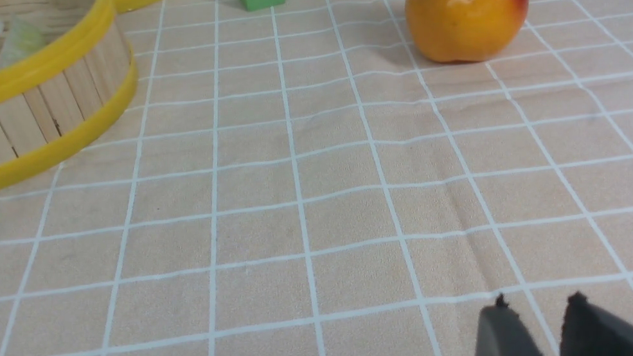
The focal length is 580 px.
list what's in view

checked cloth, yellow-rimmed container, rounded orange-yellow object, green item, dark gripper tips

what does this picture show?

A cloth-covered surface seen from a gripper camera, mostly clear in the middle, with a few colorful objects cut off by the frame edges.

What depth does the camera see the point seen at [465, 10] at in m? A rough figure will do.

I'd estimate 0.38 m.

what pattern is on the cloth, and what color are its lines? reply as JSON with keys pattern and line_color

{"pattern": "grid", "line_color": "white"}

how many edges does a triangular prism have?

9 edges

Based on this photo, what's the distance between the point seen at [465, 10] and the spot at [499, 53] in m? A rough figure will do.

Approximately 0.06 m.

